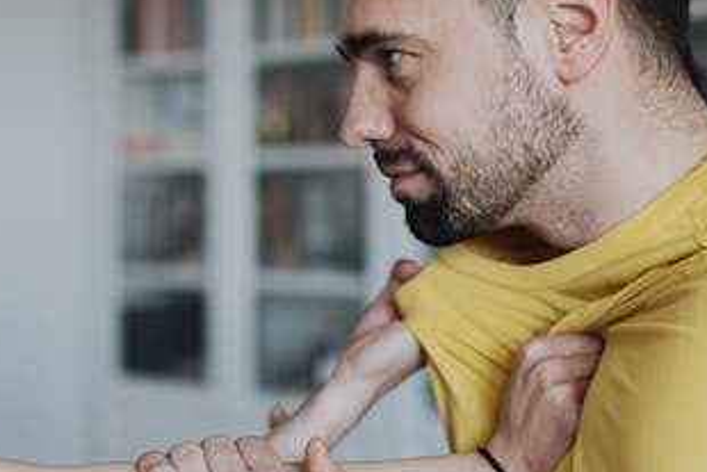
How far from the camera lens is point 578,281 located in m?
1.31

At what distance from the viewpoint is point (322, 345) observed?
3557 millimetres

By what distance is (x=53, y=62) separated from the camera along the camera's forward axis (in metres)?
3.92

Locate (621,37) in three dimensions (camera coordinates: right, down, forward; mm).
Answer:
(233, -173, 1320)

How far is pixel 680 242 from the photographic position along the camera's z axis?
1.23m

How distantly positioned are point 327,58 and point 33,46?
0.87 meters

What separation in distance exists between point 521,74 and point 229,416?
243 cm

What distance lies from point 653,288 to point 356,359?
0.40 metres

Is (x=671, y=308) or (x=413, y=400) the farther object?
(x=413, y=400)

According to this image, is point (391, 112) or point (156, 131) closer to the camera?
point (391, 112)

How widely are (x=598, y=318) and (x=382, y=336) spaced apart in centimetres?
31

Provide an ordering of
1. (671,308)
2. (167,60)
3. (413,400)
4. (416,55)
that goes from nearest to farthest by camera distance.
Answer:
(671,308)
(416,55)
(413,400)
(167,60)

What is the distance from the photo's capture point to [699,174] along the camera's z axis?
4.16ft

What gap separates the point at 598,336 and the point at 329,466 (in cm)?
25

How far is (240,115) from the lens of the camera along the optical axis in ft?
11.9

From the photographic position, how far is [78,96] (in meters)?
3.98

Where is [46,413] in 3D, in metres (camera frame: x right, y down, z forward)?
(-0.84, 0.49, 3.90)

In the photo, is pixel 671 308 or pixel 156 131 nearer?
pixel 671 308

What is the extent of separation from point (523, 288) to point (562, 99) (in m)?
0.18

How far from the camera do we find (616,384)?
1.09 metres

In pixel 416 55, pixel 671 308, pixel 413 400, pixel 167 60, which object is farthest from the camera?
pixel 167 60

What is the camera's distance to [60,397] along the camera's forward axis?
3.95 m

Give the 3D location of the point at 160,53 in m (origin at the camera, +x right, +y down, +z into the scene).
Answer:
(-0.51, -0.48, 3.81)
